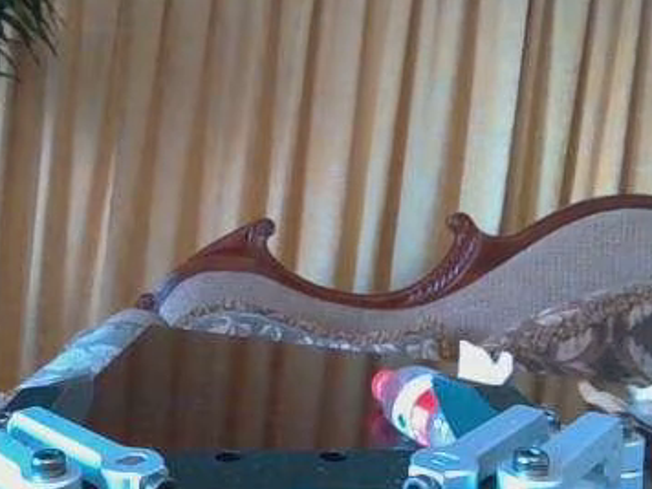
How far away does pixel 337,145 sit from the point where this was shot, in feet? 8.5
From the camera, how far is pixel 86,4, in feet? 8.3
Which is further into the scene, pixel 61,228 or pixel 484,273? pixel 61,228
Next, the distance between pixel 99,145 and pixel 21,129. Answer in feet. 1.0
